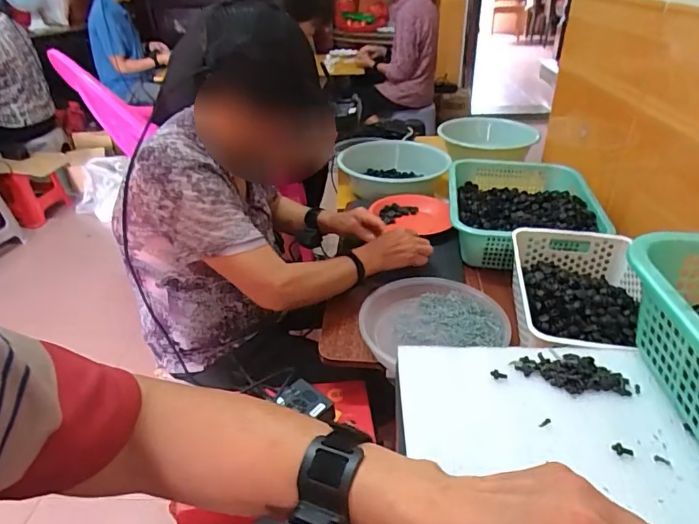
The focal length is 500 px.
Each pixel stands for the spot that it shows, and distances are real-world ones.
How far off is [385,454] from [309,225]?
0.854 m

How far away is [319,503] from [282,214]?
2.997 ft

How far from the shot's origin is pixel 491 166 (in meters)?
1.291

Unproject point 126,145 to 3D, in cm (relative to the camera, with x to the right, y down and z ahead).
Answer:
(-66.5, -34.6, 148.1)

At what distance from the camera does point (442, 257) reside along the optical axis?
1.042 meters

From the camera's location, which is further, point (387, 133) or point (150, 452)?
point (387, 133)

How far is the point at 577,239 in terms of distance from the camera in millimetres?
924

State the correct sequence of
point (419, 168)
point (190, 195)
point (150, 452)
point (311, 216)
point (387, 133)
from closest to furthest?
point (150, 452), point (190, 195), point (311, 216), point (419, 168), point (387, 133)

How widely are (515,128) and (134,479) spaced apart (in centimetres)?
166.3

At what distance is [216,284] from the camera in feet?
3.161

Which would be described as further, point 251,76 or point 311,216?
point 311,216

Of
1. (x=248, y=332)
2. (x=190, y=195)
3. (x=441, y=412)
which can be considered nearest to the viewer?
(x=441, y=412)

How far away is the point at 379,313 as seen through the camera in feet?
2.863

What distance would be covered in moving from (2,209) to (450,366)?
8.744 ft

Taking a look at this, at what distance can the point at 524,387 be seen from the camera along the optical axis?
43.7 centimetres

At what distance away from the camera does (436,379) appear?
45.4cm

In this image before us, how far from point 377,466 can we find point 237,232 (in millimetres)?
567

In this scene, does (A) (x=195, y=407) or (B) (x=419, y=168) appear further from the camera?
(B) (x=419, y=168)

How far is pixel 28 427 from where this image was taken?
0.889 ft

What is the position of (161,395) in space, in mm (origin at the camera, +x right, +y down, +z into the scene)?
(-136, 96, 360)

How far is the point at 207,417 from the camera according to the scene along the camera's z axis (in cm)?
34.4

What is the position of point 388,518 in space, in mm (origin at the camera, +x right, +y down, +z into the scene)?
(23, 151, 294)
